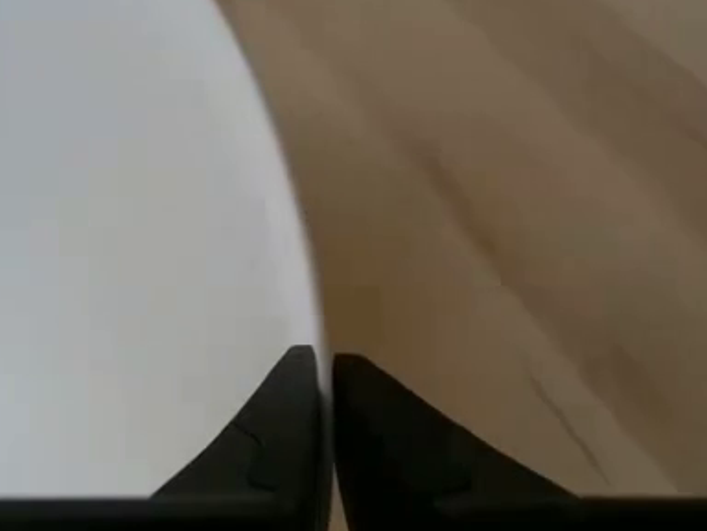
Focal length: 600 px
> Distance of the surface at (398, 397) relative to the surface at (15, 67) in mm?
approximately 139 mm
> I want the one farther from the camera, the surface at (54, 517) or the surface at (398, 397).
the surface at (398, 397)
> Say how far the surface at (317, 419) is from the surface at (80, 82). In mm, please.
approximately 114 mm
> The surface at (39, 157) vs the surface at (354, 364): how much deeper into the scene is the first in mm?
approximately 53 mm
